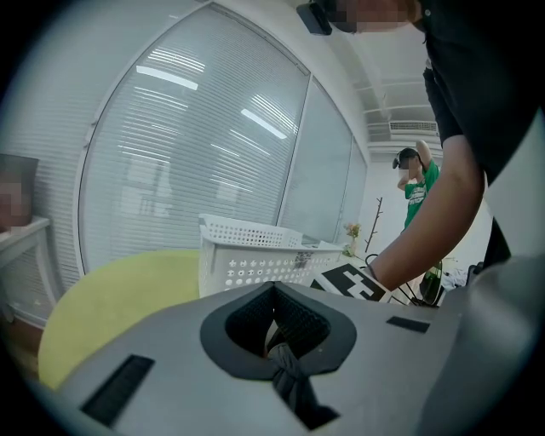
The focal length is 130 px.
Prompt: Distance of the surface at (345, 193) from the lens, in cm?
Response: It's 158 cm away.

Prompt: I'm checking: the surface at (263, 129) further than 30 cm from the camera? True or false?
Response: true

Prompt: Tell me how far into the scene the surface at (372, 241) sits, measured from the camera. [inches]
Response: I'd say 78 in.

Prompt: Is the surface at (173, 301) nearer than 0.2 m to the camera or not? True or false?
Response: false

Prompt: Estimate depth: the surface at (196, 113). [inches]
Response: Close to 18 in.

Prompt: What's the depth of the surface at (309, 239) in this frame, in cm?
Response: Looks like 121 cm.

